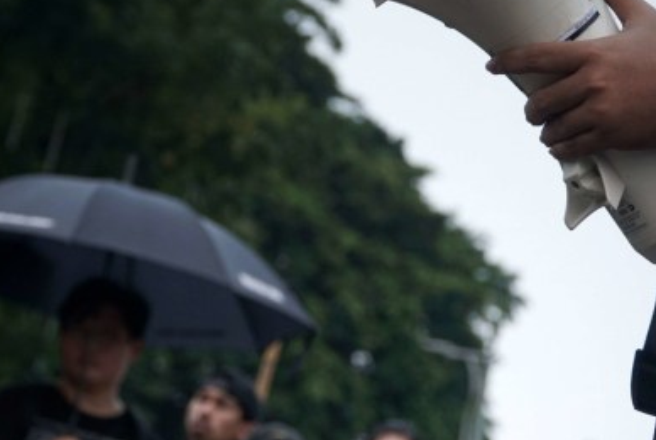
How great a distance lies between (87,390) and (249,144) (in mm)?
16397

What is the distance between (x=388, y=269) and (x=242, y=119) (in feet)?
75.3

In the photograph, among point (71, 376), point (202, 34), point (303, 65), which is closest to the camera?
point (71, 376)

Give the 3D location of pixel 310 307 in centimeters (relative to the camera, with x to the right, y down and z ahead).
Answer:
(-32, 158, 3888)

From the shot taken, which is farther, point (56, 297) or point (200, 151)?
point (200, 151)

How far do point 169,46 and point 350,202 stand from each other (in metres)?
26.2

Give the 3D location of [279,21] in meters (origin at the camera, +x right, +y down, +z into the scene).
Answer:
(-0.59, -2.45, 26.44)

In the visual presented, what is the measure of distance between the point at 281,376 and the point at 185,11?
58.8 feet

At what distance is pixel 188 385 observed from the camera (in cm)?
3703

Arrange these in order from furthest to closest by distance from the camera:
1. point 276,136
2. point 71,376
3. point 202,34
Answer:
point 276,136, point 202,34, point 71,376

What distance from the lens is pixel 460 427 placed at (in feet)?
175

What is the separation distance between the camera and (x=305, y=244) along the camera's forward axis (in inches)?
1679

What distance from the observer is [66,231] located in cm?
850

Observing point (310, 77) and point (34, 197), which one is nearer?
point (34, 197)

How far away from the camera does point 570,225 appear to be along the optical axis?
8.80 feet

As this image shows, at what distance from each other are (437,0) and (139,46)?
18415mm

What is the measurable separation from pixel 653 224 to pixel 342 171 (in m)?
44.3

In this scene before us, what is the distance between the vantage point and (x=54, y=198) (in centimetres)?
891

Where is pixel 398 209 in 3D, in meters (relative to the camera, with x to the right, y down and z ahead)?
(1.57, -0.25, 47.98)

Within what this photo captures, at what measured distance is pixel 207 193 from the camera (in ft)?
80.1

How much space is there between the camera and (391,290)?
45.5 m

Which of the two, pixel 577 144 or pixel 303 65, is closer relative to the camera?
pixel 577 144

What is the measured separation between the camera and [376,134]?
1985 inches
